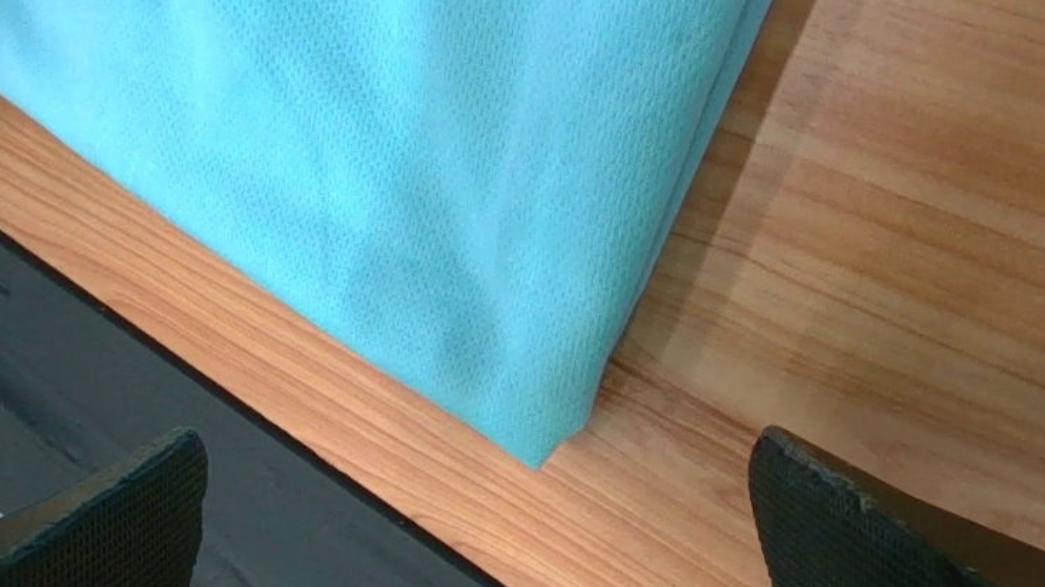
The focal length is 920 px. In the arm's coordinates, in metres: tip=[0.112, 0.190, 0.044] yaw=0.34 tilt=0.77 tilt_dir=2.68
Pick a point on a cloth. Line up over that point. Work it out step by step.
Cloth: pixel (375, 24)
Spot straight below the gripper: (555, 380)
Offset right in the image ~ -0.040 m
Offset up in the image ~ 0.061 m
Image right, in the arm's axes = (cos(yaw), sin(yaw)) = (cos(0.34), sin(0.34)) = (0.943, 0.333)
Image up, in the arm's axes = (-sin(yaw), cos(yaw)) = (-0.333, 0.943)
Move = offset right * image right + offset up * image up = -0.040 * (0.943, 0.333) + 0.061 * (-0.333, 0.943) = (-0.058, 0.044) m
Goal = tip + move = (0.112, 0.190) + (-0.058, 0.044) = (0.054, 0.234) m
Distance to move = sqrt((-0.058)**2 + 0.044**2) = 0.073 m
Lined up before moving (within 0.02 m)? 0.073 >= 0.02, so no
